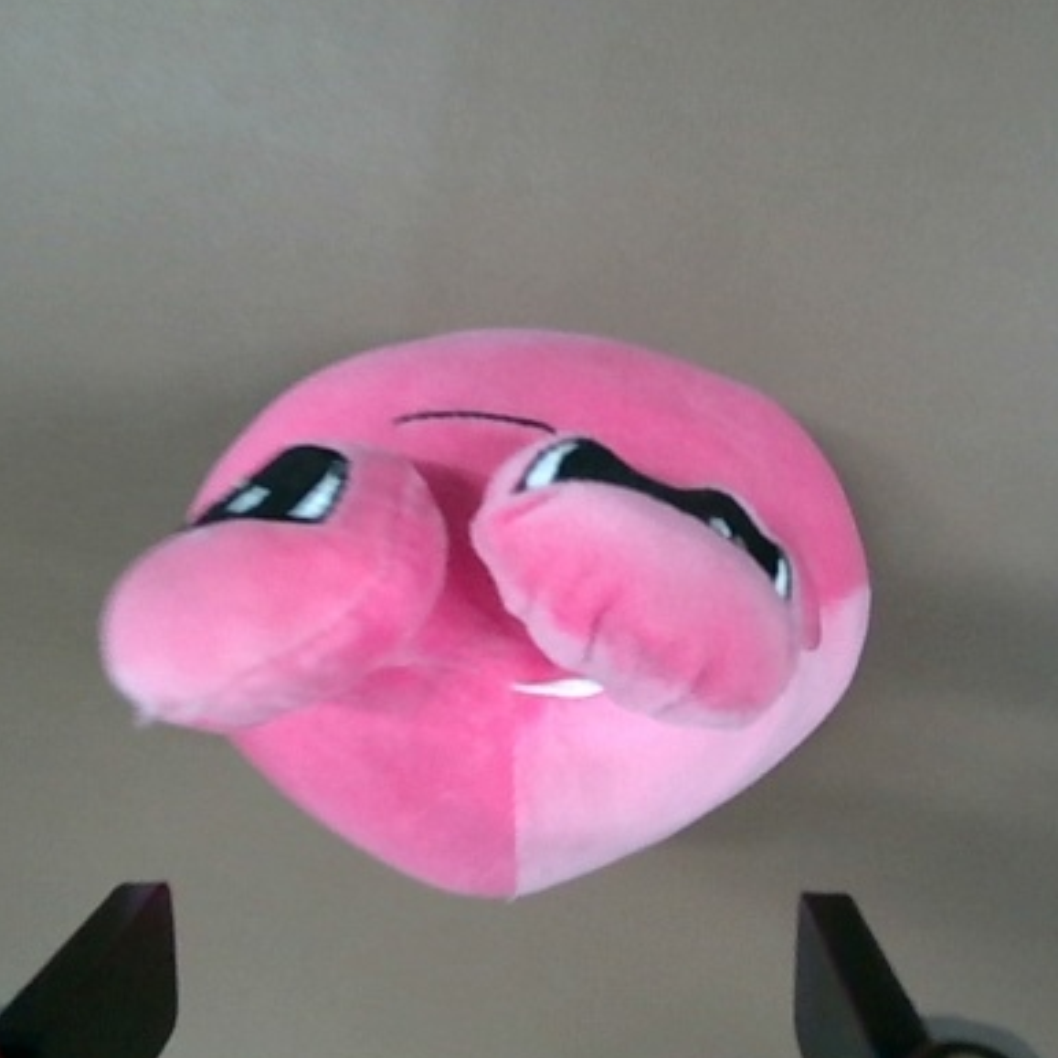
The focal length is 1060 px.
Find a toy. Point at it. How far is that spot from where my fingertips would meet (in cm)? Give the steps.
Where the fingertips would meet: at (496, 916), depth ≈ 16.4 cm
Toy: at (513, 593), depth ≈ 17.1 cm
Forward = object depth − fingertip depth = 17.1 − 16.4 = 0.7 cm
Right of the fingertips ≈ 0.2 cm
Down from the fingertips ≈ -5.0 cm
Total distance = √(forward² + right² + down²) = √(0.7² + 0.2² + (-5.0)²) = 5.1 cm
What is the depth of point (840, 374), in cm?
33.6
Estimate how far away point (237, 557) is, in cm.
16.6
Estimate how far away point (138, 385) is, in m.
0.360
